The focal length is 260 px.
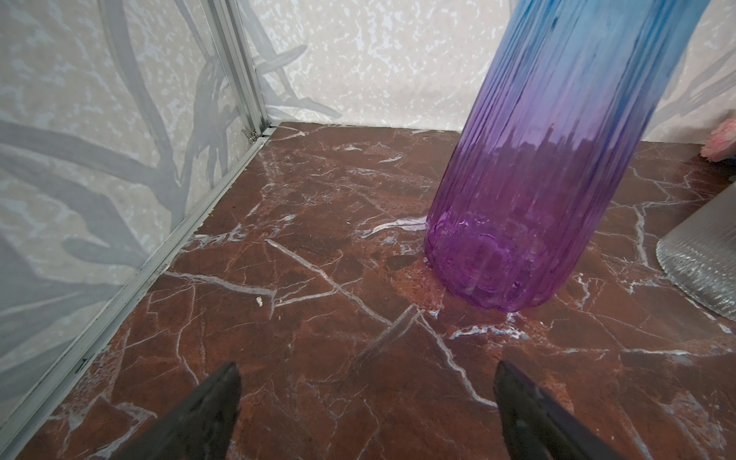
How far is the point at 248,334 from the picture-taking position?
0.191 m

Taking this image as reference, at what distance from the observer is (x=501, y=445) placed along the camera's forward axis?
0.476 ft

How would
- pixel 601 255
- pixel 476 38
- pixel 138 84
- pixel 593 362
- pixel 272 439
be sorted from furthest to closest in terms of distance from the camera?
pixel 476 38 → pixel 138 84 → pixel 601 255 → pixel 593 362 → pixel 272 439

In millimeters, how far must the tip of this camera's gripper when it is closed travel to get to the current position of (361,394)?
84

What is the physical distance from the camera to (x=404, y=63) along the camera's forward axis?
14.59 inches

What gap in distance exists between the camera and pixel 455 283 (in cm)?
20.2

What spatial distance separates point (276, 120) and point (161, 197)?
0.219 meters

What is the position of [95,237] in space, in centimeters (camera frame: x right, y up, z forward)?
(-26.4, -0.7, 25.1)

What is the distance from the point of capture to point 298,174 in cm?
32.1

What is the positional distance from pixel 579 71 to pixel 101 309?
1.365ft

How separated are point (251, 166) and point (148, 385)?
0.787 feet

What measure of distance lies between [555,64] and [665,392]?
197 mm

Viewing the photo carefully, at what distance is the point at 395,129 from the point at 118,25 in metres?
0.320

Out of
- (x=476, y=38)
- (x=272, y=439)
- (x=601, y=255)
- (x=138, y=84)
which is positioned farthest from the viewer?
(x=476, y=38)

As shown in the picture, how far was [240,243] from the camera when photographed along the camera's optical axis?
24.9 centimetres

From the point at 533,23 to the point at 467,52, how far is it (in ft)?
0.890

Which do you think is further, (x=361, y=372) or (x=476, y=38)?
(x=476, y=38)

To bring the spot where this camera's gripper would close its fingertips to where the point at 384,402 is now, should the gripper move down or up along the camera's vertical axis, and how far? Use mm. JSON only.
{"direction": "down", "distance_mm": 50}

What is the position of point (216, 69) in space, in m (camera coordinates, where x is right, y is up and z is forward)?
(-0.217, 0.214, 0.372)

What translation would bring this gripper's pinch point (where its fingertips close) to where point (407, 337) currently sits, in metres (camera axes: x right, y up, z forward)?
(0.030, -0.022, 0.092)

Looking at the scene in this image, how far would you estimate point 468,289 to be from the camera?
197mm

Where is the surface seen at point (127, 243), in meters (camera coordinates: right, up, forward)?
(-0.260, -0.015, 0.280)

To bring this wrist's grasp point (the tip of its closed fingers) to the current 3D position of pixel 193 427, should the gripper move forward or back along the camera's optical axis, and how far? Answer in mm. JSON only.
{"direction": "back", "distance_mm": 24}

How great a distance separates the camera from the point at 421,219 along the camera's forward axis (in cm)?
26.4

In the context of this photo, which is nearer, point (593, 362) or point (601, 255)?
point (593, 362)

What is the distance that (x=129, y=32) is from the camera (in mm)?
262

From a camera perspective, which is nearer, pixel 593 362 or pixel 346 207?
pixel 593 362
